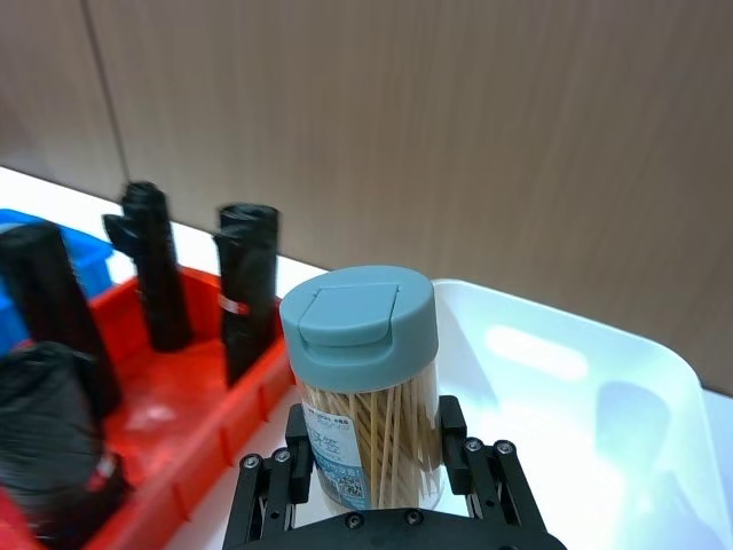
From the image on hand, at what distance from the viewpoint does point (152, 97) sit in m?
0.55

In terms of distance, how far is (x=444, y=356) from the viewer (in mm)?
399

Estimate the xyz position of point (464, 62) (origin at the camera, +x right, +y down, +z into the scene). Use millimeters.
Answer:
(86, -184, 386)

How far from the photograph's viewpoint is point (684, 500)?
25.9cm

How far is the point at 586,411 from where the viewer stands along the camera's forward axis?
36.1 centimetres

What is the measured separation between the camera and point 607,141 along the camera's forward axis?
36.9 cm

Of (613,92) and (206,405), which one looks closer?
(613,92)

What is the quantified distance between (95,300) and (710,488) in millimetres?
452

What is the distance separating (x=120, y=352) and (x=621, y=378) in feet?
1.41

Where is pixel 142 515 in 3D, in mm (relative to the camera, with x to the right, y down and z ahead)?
(-124, 134, 250)

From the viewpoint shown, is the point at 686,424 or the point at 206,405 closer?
the point at 686,424

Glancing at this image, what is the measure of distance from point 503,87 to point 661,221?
177 mm

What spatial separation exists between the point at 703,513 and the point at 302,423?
0.23 meters

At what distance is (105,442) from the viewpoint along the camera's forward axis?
0.779 ft

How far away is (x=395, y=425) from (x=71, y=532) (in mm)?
211

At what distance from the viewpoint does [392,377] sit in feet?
0.39

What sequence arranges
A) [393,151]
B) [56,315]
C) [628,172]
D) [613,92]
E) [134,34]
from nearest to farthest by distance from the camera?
[56,315], [613,92], [628,172], [393,151], [134,34]

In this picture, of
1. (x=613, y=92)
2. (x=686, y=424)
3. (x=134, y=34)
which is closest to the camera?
(x=686, y=424)

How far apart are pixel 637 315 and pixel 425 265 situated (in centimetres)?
21.8

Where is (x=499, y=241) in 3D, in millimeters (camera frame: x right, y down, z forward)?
(138, -35, 460)

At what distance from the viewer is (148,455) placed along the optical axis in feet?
1.15

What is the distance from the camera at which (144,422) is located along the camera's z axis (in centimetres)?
37.1

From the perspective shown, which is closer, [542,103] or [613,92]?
[613,92]
